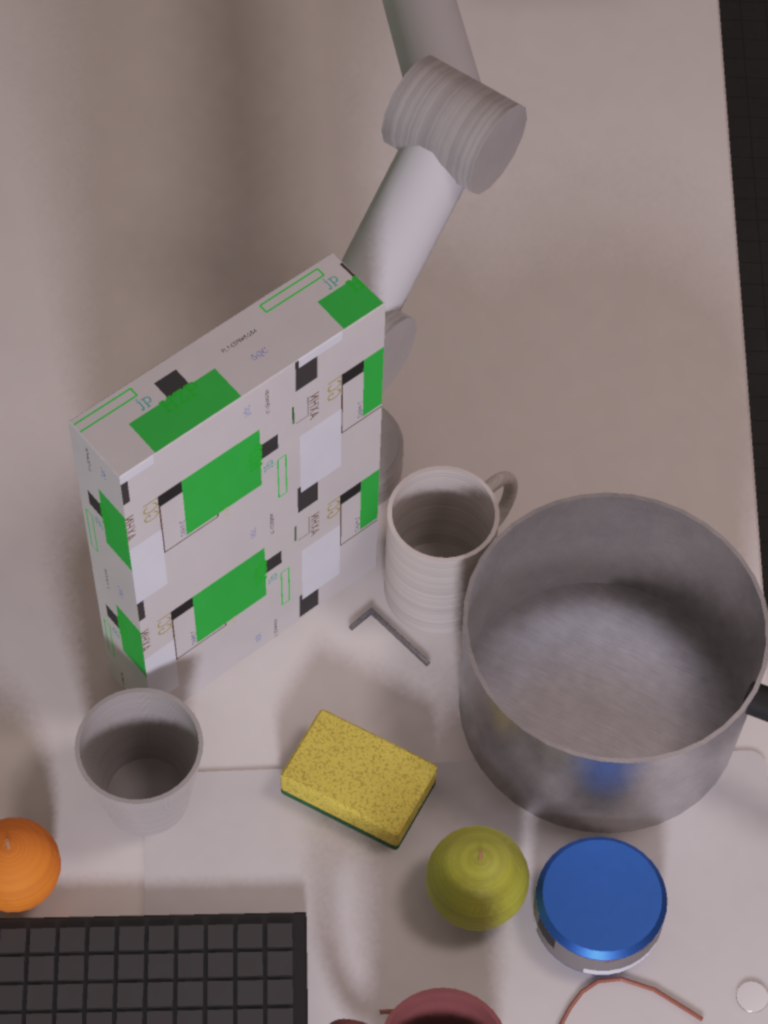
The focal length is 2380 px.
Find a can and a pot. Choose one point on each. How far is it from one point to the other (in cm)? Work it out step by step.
Can: pixel (599, 905), depth ≈ 152.7 cm
Pot: pixel (610, 660), depth ≈ 165.5 cm
Gap across the image ≈ 15.0 cm
Depth gap = 165.5 - 152.7 = 12.8 cm
Total distance = sqrt(gap across the image^2 + depth gap^2) = sqrt(15.0^2 + 12.8^2) = 19.7 cm
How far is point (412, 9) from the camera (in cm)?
160.5
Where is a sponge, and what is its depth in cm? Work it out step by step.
Pixel: (358, 779)
Opposite edges: (296, 748), (420, 809)
Size in pixels = sqrt((420 - 296)^2 + (809 - 748)^2) = 138 px
True size ≈ 9.2 cm
Depth = focal length * true size / size in pixels = 2380 * 9.2 / 138 = 158.7 cm
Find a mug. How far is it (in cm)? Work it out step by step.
Pixel: (440, 529)
Opposite edges: (387, 520), (479, 557)
Size in pixels = sqrt((479 - 387)^2 + (557 - 520)^2) = 99 px
True size ≈ 6.7 cm
Depth = focal length * true size / size in pixels = 2380 * 6.7 / 99 = 161.1 cm
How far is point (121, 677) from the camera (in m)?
1.63
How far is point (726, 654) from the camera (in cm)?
164.8
